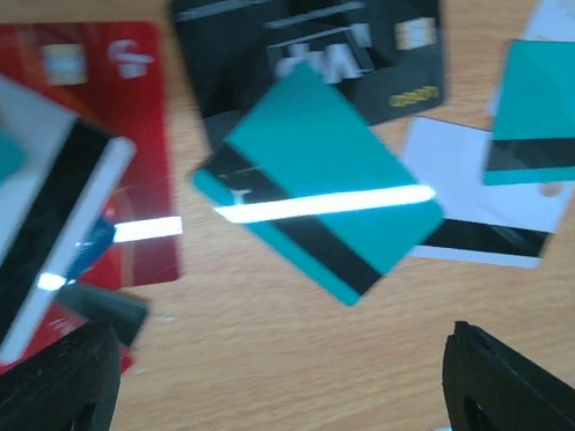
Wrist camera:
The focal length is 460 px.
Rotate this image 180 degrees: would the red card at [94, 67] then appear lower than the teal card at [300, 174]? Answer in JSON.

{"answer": "yes"}

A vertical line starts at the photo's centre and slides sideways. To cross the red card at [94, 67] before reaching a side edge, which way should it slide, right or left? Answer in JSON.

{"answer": "left"}

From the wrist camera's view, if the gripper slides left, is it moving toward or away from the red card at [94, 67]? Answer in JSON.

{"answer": "toward"}

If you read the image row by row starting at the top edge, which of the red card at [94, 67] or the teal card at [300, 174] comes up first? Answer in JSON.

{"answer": "the red card"}

